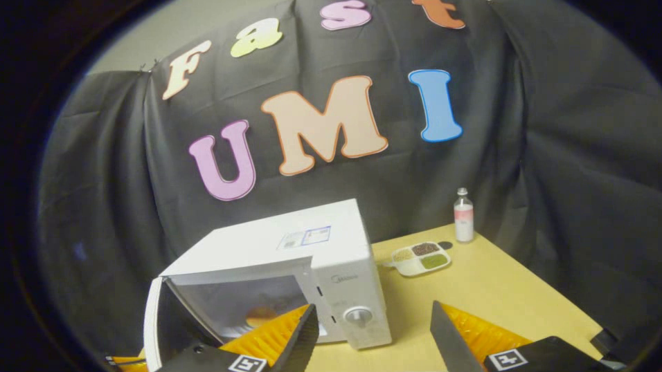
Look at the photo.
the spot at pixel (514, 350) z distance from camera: 4.0 centimeters
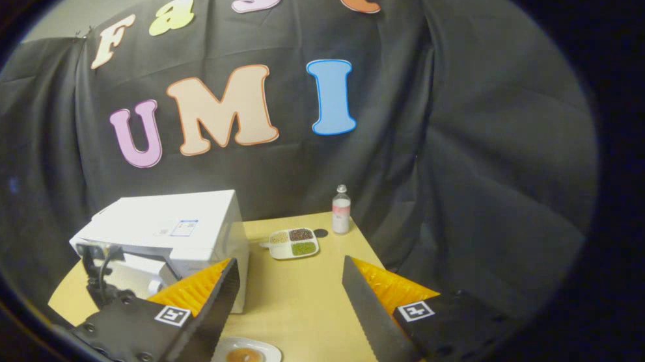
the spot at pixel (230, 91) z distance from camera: 56.8 centimeters
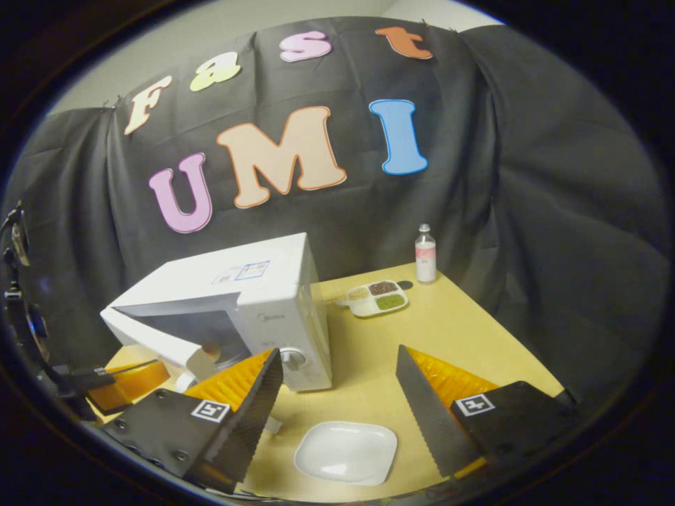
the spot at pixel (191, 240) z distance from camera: 70.5 centimeters
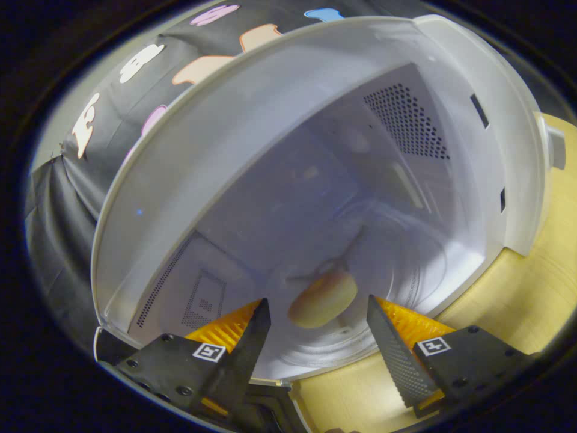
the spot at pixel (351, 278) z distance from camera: 20.4 centimeters
